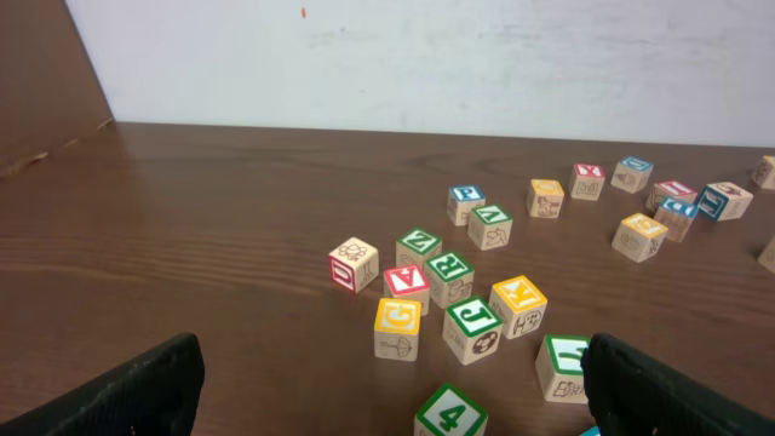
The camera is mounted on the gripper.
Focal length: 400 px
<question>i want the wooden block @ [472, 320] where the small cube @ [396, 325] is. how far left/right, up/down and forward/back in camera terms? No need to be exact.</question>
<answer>5 cm to the left, 0 cm down and 0 cm back</answer>
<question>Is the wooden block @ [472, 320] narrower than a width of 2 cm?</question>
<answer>No</answer>
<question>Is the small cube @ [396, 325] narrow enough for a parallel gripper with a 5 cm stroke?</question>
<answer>Yes</answer>
